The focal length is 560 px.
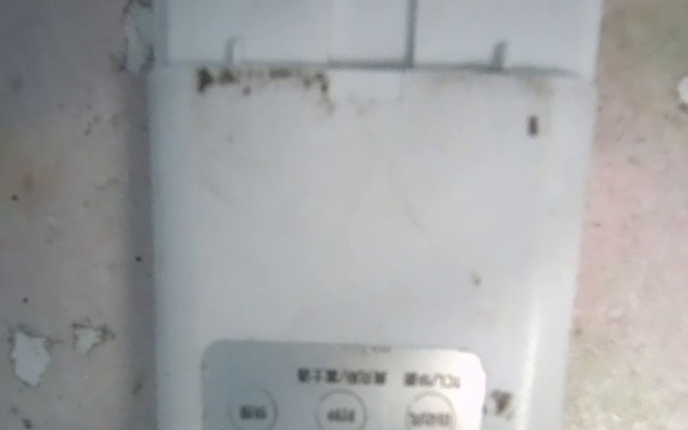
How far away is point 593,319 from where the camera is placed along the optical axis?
85mm

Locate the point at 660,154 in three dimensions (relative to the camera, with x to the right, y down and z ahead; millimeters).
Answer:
(46, -7, 86)

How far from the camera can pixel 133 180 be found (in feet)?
0.29

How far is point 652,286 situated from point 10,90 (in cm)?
9.9

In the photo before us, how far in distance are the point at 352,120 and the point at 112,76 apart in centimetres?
4.0

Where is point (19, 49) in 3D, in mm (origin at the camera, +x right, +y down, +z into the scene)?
(-47, -21, 88)

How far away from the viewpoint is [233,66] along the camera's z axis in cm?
7.1

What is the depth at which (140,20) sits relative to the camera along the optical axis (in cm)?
8.8

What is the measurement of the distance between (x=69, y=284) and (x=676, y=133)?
0.09 metres

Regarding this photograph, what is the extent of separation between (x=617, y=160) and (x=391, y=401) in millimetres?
48

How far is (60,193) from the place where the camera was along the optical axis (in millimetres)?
88

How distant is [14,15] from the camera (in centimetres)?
8.8

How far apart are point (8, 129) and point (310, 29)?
1.92 inches

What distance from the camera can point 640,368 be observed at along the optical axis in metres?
0.09

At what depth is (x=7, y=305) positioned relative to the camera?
0.286 feet

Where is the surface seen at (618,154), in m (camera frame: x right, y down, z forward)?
(0.040, -0.007, 0.086)

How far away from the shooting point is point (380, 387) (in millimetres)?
67
